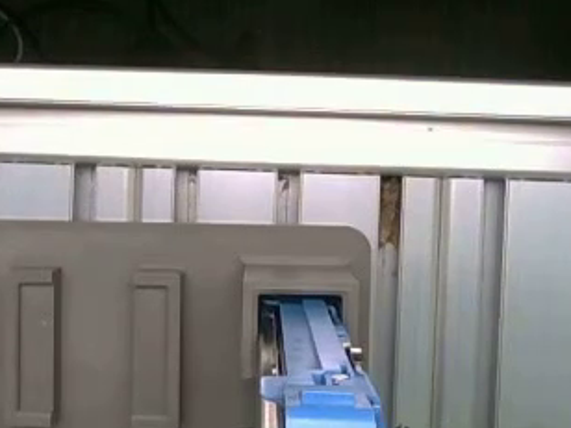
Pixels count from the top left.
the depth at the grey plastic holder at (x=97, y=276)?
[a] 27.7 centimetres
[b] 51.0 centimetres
a
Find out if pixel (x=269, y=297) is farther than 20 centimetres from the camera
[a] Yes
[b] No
a
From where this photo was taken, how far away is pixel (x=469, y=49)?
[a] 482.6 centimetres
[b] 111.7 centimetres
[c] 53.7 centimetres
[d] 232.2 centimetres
b
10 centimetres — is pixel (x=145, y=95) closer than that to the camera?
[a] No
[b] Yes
a
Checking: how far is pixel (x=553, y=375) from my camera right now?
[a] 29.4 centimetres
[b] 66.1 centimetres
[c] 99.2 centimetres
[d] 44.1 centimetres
a
